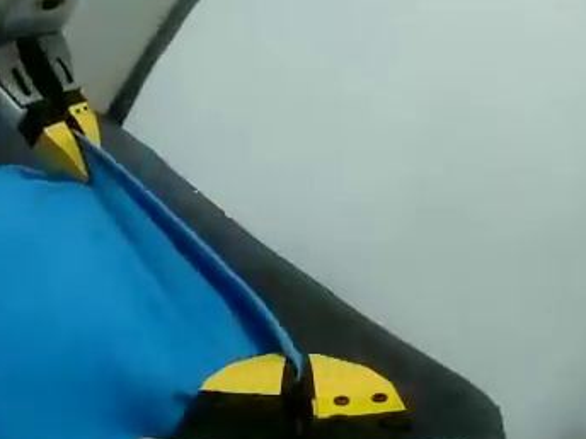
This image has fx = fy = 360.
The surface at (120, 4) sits 86 centimeters from the camera.
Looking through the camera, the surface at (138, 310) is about 15 centimeters away.
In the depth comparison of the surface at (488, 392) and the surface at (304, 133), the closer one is the surface at (488, 392).
